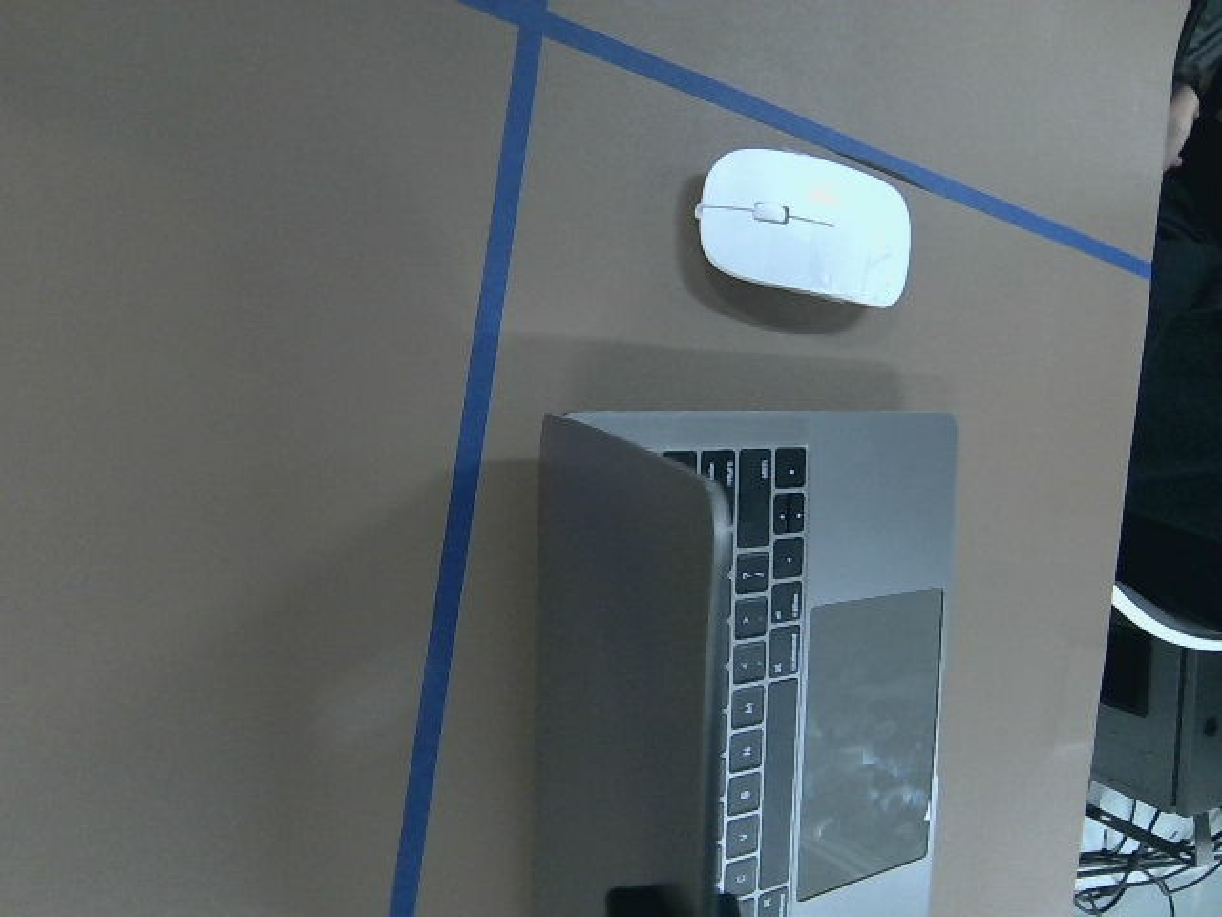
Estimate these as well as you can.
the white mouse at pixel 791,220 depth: 38 cm.
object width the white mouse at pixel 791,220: 6 cm.
